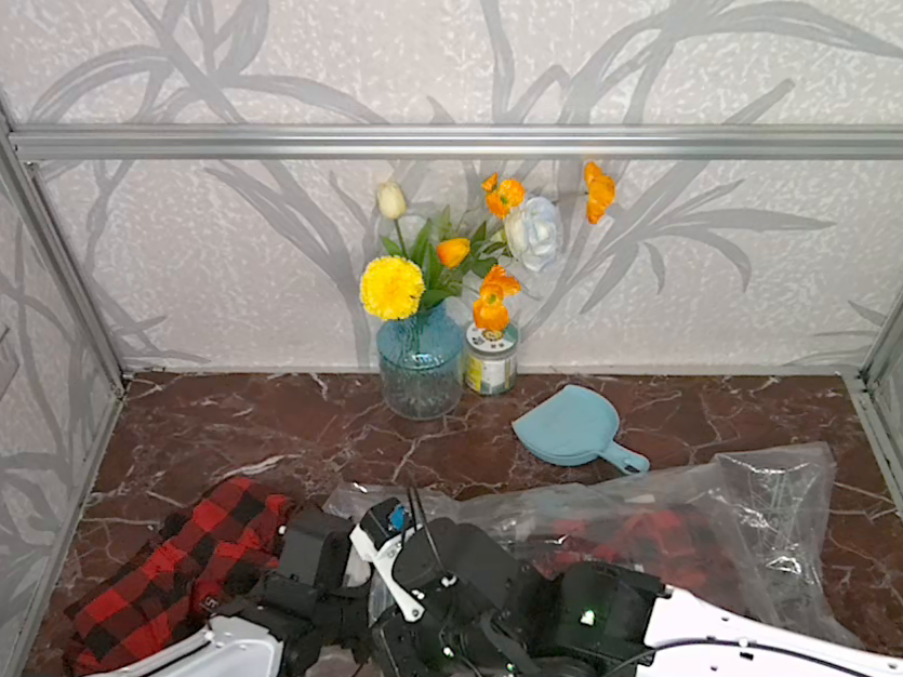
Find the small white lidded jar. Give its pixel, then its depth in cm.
(491, 371), 117.7 cm
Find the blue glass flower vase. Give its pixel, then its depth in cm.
(423, 380), 111.4 cm
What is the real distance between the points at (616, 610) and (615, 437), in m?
0.65
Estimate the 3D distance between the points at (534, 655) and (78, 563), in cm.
73.8
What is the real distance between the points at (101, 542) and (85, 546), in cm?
2.1
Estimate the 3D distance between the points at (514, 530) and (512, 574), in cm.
49.9
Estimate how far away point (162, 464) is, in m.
1.12
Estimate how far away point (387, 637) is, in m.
0.60
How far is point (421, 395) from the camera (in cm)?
114.1
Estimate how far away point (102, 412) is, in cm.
125.4
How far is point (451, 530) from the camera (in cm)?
52.7
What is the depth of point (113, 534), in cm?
104.7
